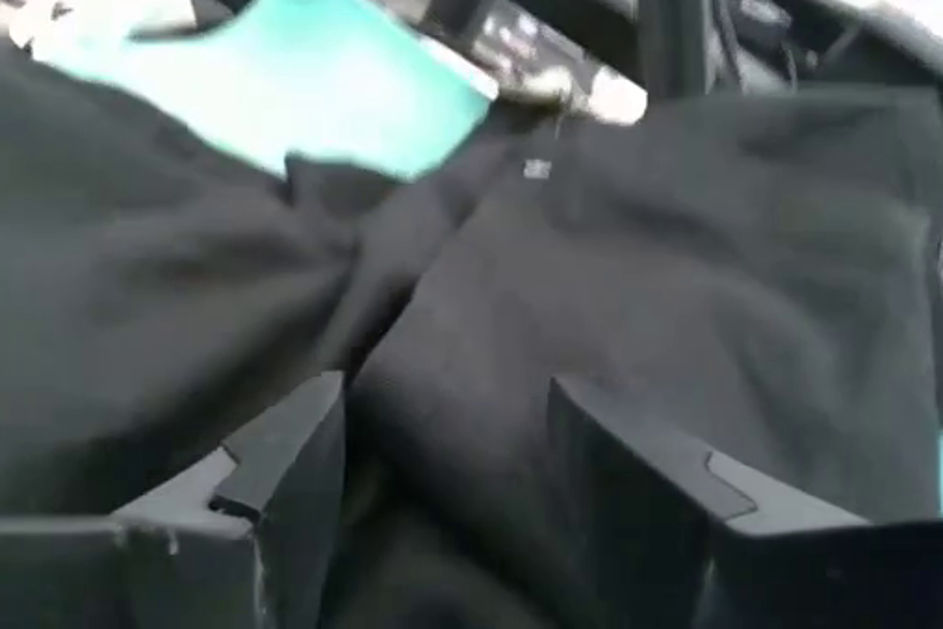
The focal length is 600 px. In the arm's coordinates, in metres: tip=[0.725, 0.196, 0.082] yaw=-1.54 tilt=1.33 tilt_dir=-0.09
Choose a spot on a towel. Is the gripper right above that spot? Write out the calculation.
Towel: pixel (418, 314)
Going straight down, the gripper lands at: (401, 461)
Error right in the image ≈ -0.003 m
Error up in the image ≈ 0.029 m
Image right, in the arm's axes = (cos(yaw), sin(yaw)) = (cos(-1.54), sin(-1.54)) = (0.031, -1.000)
Image up, in the arm's axes = (-sin(yaw), cos(yaw)) = (1.000, 0.031)
Move = error right × image right + error up × image up = -0.003 × (0.031, -1.000) + 0.029 × (1.000, 0.031) = (0.029, 0.004) m
New position = tip + move = (0.725, 0.196) + (0.029, 0.004) = (0.754, 0.200) m
Length of the move = √(0.029² + 0.004²) = 0.029 m
Lined up (within 0.02 m)? 0.029 ≥ 0.02, so no
